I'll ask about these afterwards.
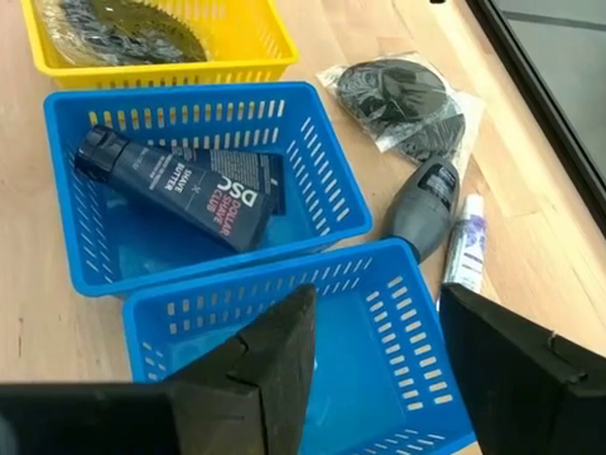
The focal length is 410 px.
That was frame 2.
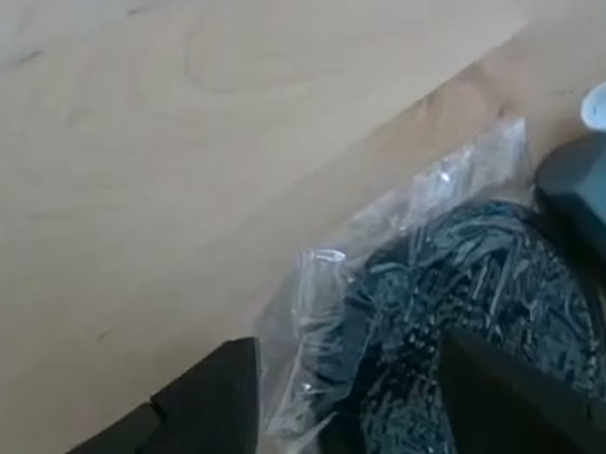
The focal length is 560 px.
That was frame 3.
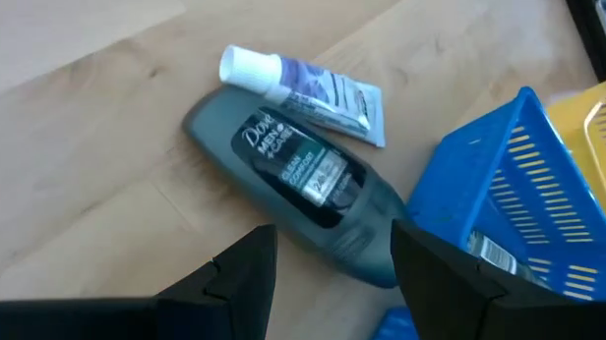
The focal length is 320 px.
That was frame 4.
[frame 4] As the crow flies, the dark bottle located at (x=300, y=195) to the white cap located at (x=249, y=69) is 56 millimetres.
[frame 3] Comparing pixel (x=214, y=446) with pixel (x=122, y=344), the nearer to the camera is pixel (x=214, y=446).
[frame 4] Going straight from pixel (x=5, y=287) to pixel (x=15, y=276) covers 4 millimetres.
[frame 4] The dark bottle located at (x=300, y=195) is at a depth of 119 millimetres.
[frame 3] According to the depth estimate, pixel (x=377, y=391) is 121 millimetres from the camera.
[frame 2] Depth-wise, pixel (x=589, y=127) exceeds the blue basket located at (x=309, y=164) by 1690 millimetres.
